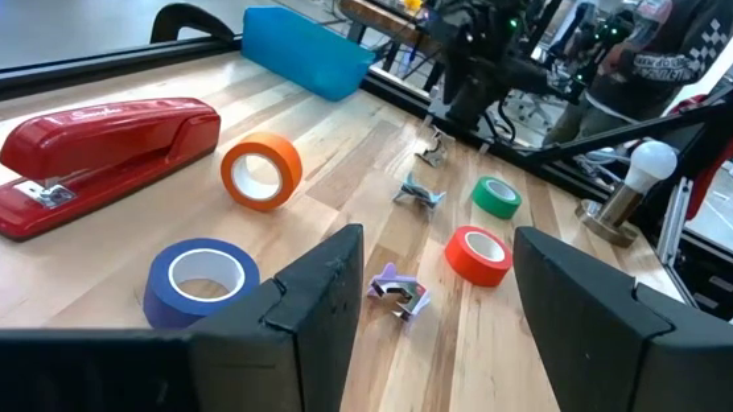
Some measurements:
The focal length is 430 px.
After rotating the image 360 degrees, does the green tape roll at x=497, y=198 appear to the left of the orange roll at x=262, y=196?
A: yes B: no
B

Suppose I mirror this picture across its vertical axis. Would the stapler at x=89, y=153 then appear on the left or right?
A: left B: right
B

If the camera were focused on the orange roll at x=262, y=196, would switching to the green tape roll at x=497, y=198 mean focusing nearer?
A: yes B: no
B

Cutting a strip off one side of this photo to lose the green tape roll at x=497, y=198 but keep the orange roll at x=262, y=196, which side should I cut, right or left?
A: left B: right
B

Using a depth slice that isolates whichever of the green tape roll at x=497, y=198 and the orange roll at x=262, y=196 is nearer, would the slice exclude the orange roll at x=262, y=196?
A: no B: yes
A

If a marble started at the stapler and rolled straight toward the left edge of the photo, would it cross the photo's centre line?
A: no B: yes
A

